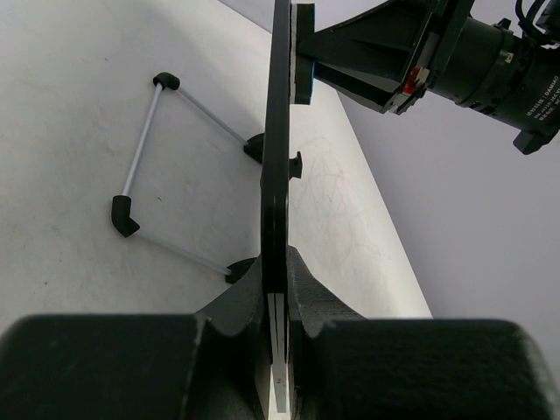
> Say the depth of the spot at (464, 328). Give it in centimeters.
3.3 centimeters
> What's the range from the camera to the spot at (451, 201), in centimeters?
73.7 centimeters
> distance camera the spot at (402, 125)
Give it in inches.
30.1 inches
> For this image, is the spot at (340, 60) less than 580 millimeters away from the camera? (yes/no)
yes
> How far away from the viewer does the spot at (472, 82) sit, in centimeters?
25.1 centimeters
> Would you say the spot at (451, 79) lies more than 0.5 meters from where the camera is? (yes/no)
no
